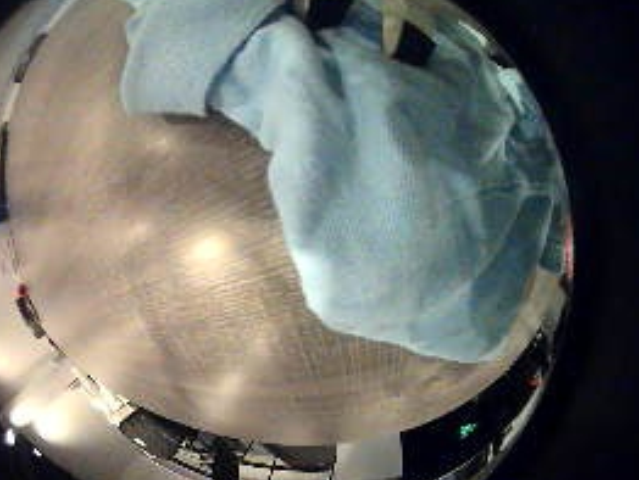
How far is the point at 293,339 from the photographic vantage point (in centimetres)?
6.9

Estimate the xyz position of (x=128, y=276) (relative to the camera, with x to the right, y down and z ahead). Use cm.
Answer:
(-9.5, 1.8, 5.7)

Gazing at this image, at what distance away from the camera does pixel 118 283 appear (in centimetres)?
5.7

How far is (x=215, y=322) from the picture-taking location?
65 mm

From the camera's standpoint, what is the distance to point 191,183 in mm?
51

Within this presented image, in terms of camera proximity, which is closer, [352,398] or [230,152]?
[230,152]

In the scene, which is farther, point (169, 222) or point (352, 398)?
point (352, 398)

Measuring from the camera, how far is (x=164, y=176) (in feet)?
0.159

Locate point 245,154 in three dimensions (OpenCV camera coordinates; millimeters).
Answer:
(-21, -28, 51)

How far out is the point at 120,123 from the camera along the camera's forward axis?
0.039m

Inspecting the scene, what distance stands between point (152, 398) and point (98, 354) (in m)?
0.089

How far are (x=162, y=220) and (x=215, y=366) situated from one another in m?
0.082

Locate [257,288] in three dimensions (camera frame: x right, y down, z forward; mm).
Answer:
(-22, 18, 62)

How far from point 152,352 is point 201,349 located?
0.160 feet

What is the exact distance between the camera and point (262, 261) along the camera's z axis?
0.197 feet

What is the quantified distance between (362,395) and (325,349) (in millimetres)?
45

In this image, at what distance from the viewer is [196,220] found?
2.13 inches

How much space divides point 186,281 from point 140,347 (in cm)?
8.6

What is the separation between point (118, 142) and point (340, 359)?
14.0cm

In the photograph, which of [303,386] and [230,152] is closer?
[230,152]

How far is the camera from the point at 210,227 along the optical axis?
55mm
